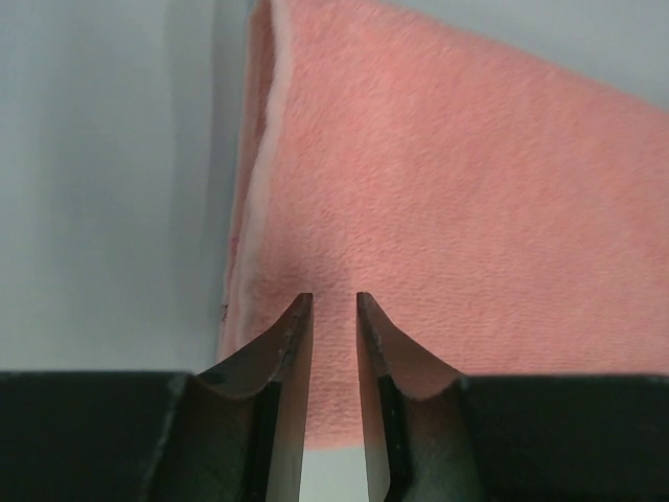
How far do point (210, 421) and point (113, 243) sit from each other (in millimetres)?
122

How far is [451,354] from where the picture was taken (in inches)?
7.62

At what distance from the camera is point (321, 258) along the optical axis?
0.535ft

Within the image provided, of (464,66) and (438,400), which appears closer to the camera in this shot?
(438,400)

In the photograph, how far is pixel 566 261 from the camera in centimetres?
21.7

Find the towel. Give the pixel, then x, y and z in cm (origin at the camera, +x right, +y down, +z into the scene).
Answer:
[439, 188], at (4.6, -2.6, 18.2)

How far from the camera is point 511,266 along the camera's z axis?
203 millimetres

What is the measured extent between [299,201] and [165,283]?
0.195 ft

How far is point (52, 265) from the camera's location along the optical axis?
145mm

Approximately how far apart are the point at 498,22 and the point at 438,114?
0.073 meters

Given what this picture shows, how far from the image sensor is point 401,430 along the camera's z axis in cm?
6.5

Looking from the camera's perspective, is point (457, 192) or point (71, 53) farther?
point (457, 192)

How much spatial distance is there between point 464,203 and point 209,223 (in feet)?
0.359

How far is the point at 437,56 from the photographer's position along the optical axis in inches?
6.76

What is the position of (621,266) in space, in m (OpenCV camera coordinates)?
(0.162, 0.009, 0.235)

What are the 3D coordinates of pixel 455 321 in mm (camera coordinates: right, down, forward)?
(56, 33, 193)

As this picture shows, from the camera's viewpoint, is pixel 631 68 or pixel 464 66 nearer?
pixel 464 66

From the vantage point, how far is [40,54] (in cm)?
14.0
